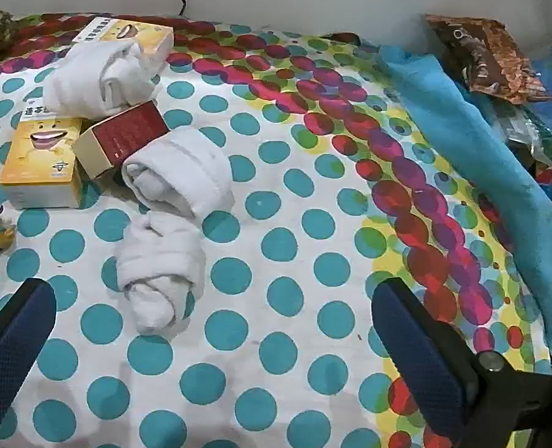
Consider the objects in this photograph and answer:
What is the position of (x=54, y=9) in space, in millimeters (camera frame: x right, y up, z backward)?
(-270, 264, -347)

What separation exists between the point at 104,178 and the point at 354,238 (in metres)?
0.18

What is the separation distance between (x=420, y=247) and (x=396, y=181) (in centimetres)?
6.1

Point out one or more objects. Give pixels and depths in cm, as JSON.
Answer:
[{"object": "blue cloth", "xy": [490, 174], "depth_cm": 28.2}]

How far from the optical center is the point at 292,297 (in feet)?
0.74

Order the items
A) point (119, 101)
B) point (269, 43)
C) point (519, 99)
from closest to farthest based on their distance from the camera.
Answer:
point (119, 101)
point (519, 99)
point (269, 43)

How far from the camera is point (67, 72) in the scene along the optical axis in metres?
0.20

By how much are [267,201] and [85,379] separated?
0.16 meters

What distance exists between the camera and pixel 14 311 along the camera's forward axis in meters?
0.08

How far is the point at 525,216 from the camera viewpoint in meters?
0.26

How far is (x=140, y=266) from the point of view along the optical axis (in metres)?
0.18

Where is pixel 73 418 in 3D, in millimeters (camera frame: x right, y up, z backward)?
(-101, -109, -159)

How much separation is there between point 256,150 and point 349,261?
111 mm

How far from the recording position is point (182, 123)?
28.4 cm

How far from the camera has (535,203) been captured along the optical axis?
0.25 m

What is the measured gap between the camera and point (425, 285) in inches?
9.69

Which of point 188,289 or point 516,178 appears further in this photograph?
point 516,178

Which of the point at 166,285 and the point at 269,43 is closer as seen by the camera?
the point at 166,285
